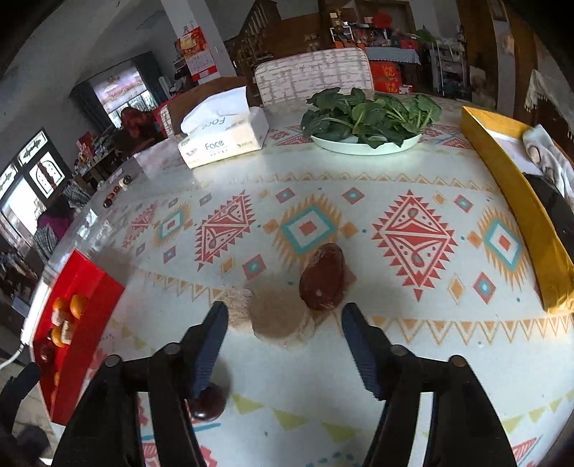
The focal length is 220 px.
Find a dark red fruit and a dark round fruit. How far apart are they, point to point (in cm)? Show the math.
Dark red fruit: pixel (323, 277), depth: about 12.4 cm
Dark round fruit: pixel (208, 401), depth: about 9.9 cm
Difference in the image plane: about 9.7 cm
Depth difference = 12.4 - 9.9 = 2.5 cm
Straight-line distance = sqrt(difference in the image plane^2 + depth difference^2) = sqrt(9.7^2 + 2.5^2) = 10.0 cm
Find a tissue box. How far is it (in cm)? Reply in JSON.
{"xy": [222, 135], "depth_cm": 28.9}
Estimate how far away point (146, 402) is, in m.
0.12
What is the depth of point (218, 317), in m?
0.10
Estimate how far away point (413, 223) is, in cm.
15.7
